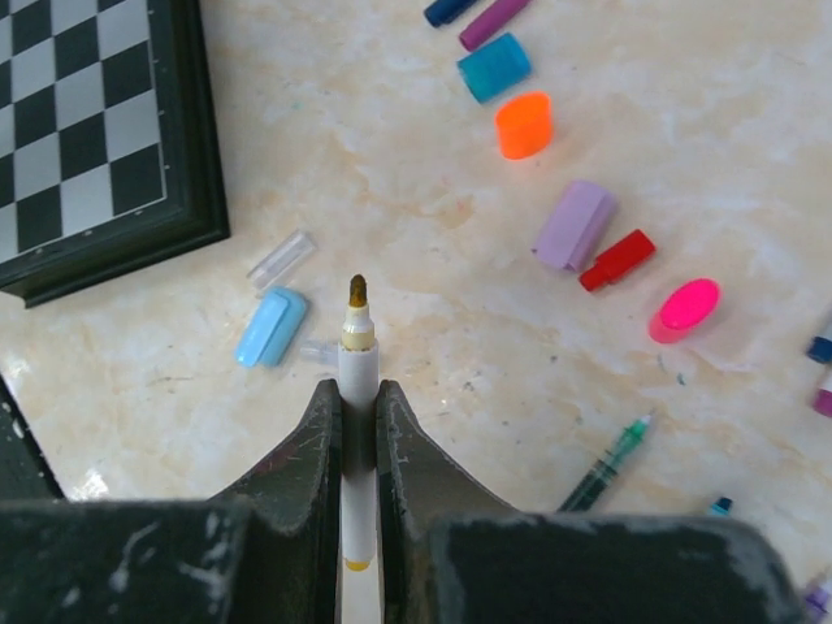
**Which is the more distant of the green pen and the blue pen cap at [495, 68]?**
blue pen cap

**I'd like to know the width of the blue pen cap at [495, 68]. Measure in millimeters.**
32

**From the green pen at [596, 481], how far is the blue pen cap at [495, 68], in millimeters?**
206

